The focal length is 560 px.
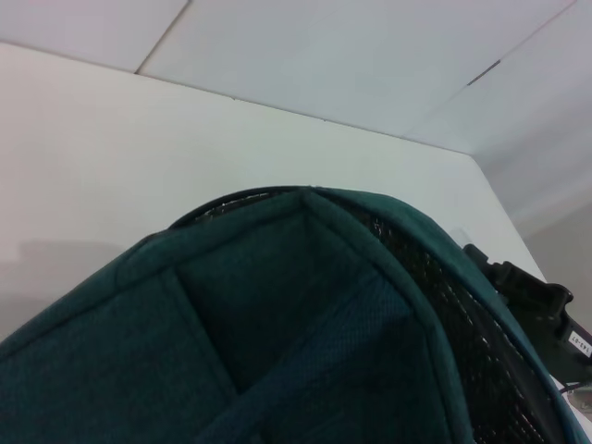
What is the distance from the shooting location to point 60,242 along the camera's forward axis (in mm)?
319

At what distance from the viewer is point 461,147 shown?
830mm

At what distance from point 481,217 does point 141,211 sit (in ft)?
1.808

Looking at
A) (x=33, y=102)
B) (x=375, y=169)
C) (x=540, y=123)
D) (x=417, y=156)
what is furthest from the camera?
(x=540, y=123)

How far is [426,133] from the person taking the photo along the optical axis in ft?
2.425

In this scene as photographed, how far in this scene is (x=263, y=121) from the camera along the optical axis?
0.527 m

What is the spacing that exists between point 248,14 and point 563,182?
1058mm

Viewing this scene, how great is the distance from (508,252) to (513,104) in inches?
7.98

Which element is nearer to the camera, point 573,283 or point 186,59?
point 186,59

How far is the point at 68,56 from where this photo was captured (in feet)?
1.294

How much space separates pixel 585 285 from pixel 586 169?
553mm

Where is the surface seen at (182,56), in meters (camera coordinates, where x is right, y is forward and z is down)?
(-0.082, 0.436, -0.129)

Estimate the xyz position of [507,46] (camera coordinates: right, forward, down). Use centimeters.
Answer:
(23.1, 60.5, -18.9)

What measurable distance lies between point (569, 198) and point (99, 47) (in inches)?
52.78

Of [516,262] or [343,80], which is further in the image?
[516,262]

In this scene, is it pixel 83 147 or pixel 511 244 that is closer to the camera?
pixel 83 147

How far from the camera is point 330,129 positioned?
2.011 ft

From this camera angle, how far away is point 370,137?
0.672m

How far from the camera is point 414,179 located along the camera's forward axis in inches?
27.53

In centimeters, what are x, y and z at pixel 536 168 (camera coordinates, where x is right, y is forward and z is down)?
(46.5, 107.5, -10.6)

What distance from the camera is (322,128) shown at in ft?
1.972

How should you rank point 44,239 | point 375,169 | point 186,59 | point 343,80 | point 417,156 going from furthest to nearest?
point 417,156, point 375,169, point 343,80, point 186,59, point 44,239

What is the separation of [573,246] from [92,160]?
5.264 ft
